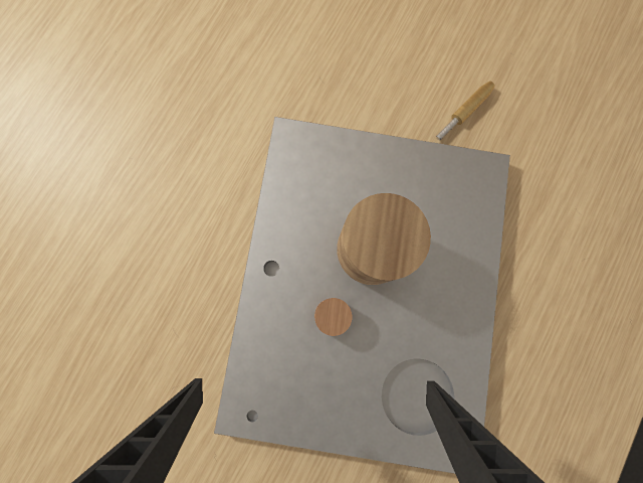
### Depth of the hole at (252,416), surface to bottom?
0.4 cm.

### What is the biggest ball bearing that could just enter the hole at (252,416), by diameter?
0.6 cm.

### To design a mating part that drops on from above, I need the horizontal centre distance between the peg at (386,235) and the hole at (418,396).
8.6 cm.

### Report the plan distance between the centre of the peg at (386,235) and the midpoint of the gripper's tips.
7.3 cm.

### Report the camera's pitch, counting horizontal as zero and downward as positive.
81 degrees.

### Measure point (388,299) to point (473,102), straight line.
13.7 cm.

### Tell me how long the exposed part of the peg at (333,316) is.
1.7 cm.

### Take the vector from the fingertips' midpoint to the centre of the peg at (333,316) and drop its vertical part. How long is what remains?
2.9 cm.

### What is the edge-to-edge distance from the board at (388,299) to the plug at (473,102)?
0.6 cm.

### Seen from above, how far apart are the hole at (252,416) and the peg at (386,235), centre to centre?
11.5 cm.

